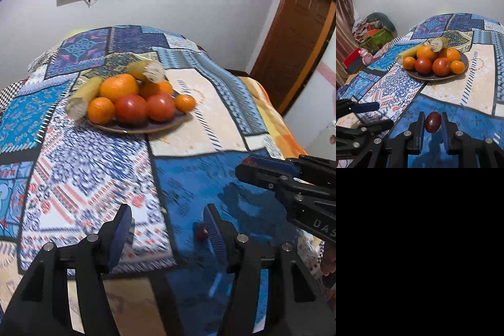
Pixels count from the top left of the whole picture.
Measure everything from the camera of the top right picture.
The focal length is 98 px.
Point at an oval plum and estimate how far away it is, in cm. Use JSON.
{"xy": [433, 122], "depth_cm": 11.2}
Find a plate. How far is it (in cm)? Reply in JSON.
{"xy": [434, 77], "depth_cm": 24.4}
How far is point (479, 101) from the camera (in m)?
0.182
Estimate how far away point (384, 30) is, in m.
1.263
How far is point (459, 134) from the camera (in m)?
0.077
